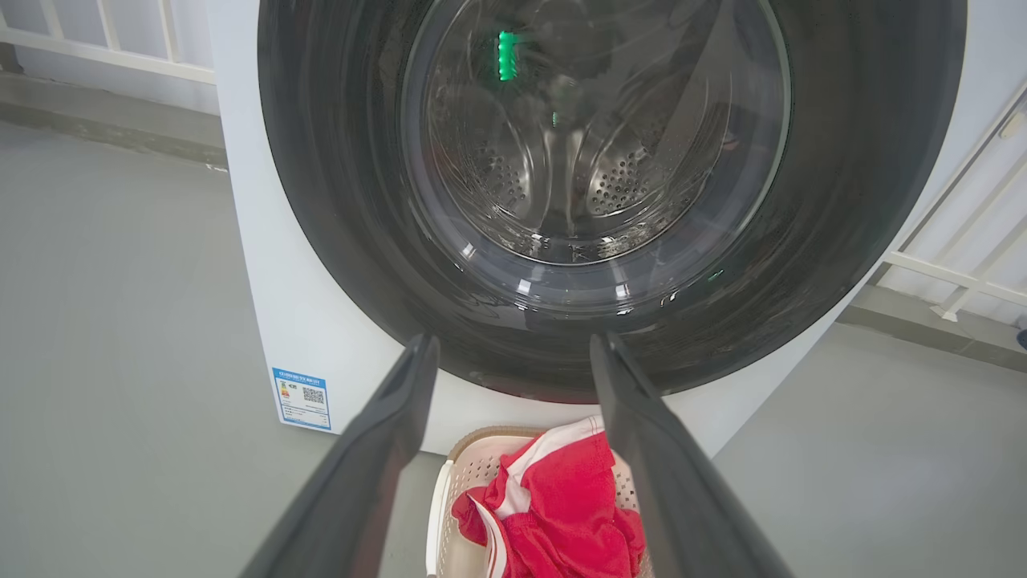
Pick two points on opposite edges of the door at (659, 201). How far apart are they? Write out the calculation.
Actual size ≈ 49.4 cm
Opposite edges: (289, 201), (914, 201)
Apparent size = 914 − 289 = 625 px
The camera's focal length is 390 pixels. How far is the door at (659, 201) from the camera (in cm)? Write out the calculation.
Distance = focal length × actual size / apparent size = 390 × 49.4 / 625 = 30.8 cm
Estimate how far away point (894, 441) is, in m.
0.842
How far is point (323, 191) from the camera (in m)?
0.327
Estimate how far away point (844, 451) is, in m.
0.790
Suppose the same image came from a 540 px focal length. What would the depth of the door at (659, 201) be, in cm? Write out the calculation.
Distance = focal length × actual size / apparent size = 540 × 49.4 / 625 = 42.7 cm
